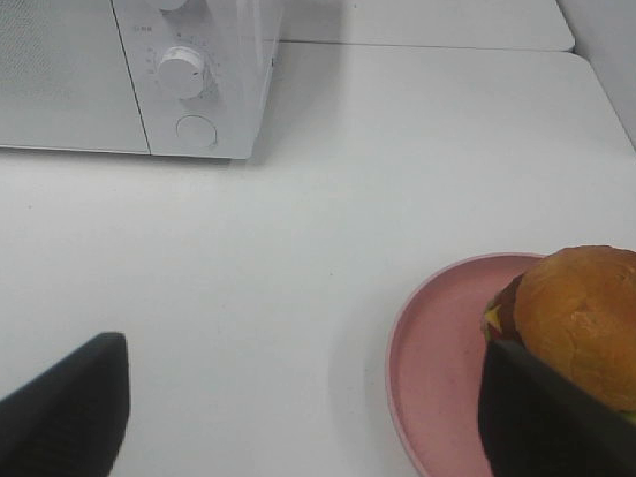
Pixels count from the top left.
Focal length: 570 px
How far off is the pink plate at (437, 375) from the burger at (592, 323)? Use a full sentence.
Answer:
The estimated distance from the pink plate at (437, 375) to the burger at (592, 323) is 0.115 m.
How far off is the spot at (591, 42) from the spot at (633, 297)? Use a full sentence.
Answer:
The estimated distance from the spot at (591, 42) to the spot at (633, 297) is 0.477 m.
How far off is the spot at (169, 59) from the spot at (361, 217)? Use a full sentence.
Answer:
The estimated distance from the spot at (169, 59) to the spot at (361, 217) is 0.200 m.
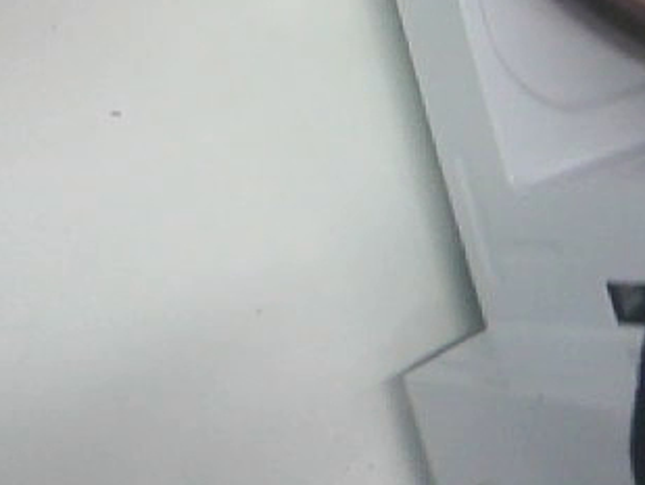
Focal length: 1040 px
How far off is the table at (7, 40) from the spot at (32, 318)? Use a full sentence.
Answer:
The estimated distance from the table at (7, 40) to the spot at (32, 318) is 0.073 m.
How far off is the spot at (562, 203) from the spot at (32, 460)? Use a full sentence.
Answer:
The estimated distance from the spot at (562, 203) to the spot at (32, 460) is 0.146 m.
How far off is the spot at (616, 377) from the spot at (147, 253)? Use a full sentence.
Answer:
The estimated distance from the spot at (616, 377) to the spot at (147, 253) is 0.125 m.
